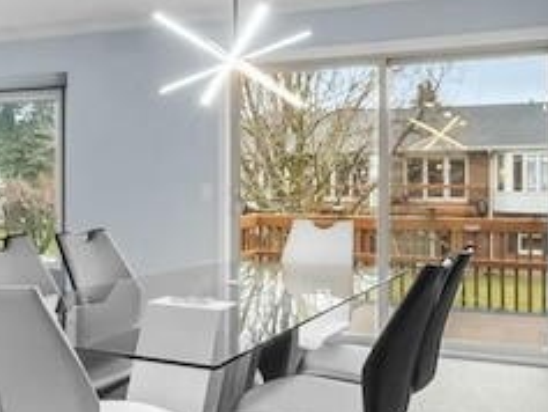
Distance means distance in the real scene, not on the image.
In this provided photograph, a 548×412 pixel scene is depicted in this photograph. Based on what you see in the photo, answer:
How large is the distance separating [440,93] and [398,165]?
0.53 meters

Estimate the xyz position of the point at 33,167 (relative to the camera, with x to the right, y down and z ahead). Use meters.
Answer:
(-2.39, -0.38, 7.70)

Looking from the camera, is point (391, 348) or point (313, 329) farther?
point (313, 329)

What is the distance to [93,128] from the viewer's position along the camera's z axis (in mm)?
6029

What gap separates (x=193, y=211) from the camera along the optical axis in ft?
18.8

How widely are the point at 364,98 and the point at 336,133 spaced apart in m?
0.30

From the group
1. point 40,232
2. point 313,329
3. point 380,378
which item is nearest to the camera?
point 380,378

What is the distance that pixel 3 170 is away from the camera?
7.82 meters

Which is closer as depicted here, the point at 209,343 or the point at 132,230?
the point at 209,343

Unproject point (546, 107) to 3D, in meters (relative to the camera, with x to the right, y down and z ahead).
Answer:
(1.67, -0.61, 4.98)

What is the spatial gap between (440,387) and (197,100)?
8.61 ft

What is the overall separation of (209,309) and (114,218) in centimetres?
382

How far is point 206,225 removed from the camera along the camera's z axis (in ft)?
18.6

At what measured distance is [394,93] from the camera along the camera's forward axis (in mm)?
5302

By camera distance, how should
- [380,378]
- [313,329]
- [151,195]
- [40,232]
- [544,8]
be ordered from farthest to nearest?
[40,232], [151,195], [544,8], [313,329], [380,378]

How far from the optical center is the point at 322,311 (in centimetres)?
263

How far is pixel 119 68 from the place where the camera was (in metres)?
5.97

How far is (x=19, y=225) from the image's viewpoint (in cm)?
785

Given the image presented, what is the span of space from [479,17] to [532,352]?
2104mm

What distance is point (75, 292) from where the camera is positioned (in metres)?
3.15

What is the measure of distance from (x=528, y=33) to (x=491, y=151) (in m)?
0.75

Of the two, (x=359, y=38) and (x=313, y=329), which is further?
(x=359, y=38)

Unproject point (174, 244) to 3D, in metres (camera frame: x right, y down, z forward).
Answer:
(-0.74, 0.28, 5.77)
